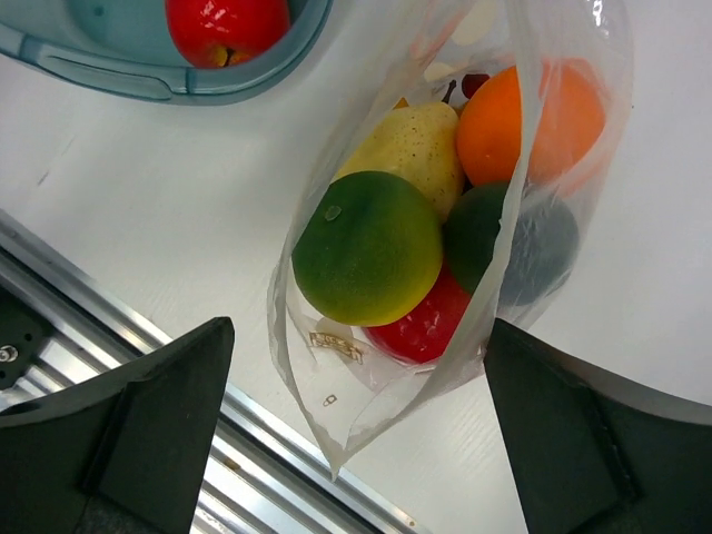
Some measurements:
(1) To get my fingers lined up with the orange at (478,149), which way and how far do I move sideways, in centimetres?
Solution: 6.5 centimetres to the right
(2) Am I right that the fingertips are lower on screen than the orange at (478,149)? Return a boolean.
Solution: True
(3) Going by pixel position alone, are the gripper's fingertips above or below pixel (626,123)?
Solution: Below
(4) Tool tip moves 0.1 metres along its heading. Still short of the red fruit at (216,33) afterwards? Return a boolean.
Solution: True
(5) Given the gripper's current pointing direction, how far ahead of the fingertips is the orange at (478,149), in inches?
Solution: 4.5 inches
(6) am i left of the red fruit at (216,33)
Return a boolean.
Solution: False
